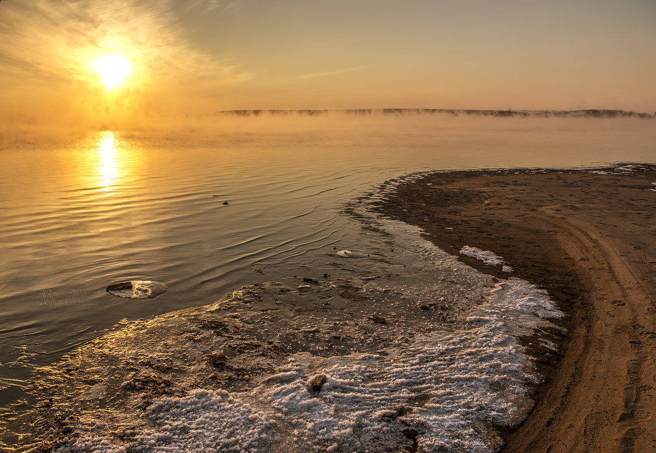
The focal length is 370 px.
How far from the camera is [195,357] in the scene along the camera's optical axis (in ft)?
17.5

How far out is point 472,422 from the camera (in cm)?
422

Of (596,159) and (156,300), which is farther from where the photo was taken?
(596,159)

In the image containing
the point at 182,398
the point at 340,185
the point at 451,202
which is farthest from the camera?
the point at 340,185

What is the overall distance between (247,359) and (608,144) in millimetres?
52381

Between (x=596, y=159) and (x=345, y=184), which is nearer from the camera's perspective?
(x=345, y=184)

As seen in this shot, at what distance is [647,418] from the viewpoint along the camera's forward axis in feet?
13.5

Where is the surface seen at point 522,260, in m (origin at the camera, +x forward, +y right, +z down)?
(9.25, 4.87, 0.86)

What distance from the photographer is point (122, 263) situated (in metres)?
8.72

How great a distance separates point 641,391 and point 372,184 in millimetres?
16179

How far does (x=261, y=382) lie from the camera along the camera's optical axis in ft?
15.8

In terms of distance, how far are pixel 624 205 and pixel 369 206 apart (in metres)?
9.65

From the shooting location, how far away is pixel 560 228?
11656mm

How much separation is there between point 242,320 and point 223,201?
966 cm

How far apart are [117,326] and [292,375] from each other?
10.6 ft

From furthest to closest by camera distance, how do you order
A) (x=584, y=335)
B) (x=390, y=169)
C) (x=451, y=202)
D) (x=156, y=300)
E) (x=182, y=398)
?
(x=390, y=169)
(x=451, y=202)
(x=156, y=300)
(x=584, y=335)
(x=182, y=398)

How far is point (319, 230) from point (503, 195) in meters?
9.66

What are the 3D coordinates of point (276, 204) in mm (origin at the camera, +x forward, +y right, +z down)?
(14984, -2111, -895)

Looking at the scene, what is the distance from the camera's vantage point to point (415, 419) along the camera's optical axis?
13.9 ft

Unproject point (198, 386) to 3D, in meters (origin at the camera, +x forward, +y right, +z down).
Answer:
(4.73, -1.66, 2.05)

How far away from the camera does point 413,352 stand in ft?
18.4

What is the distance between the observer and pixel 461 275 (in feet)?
27.6

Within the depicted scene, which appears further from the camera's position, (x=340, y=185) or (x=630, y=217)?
(x=340, y=185)
